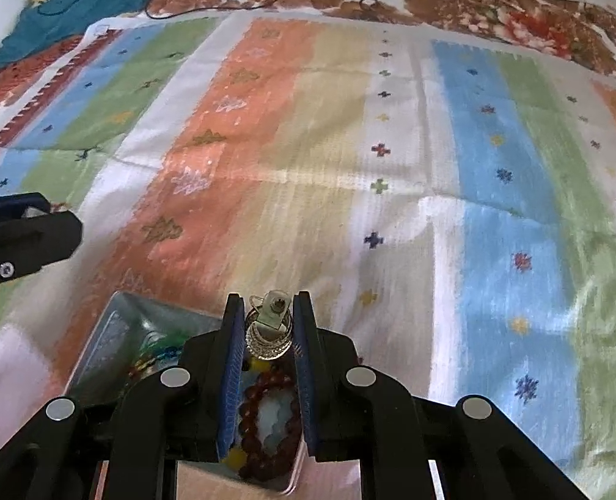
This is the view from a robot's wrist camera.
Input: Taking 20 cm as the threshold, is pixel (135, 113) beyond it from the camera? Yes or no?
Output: Yes.
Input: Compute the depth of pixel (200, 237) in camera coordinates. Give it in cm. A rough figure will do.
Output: Approximately 32 cm.
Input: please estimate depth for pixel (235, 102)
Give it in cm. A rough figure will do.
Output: Approximately 43 cm.
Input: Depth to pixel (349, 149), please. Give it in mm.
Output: Approximately 373 mm.
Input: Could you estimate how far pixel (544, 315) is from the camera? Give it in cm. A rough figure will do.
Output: Approximately 27 cm.
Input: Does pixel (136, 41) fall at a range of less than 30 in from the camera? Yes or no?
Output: Yes.
